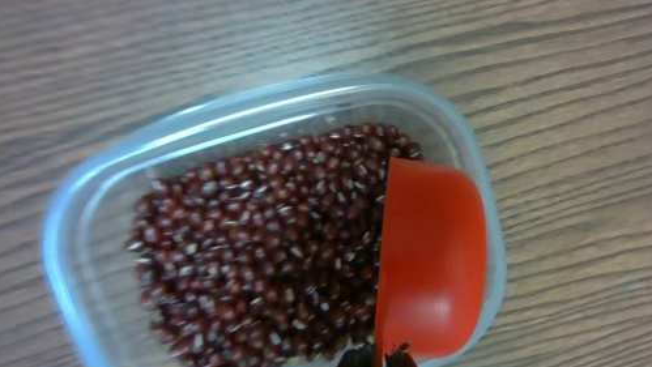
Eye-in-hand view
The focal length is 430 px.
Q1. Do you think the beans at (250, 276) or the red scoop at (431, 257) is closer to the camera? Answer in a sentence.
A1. Depth-wise, of the beans at (250, 276) and the red scoop at (431, 257), the nearer is the red scoop.

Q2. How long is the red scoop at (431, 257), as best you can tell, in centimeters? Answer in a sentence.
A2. The physical length of the red scoop at (431, 257) comes to roughly 5.8 centimeters.

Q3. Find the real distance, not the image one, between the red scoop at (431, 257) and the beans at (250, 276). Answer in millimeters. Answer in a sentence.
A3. The distance of the red scoop at (431, 257) from the beans at (250, 276) is about 95 millimeters.

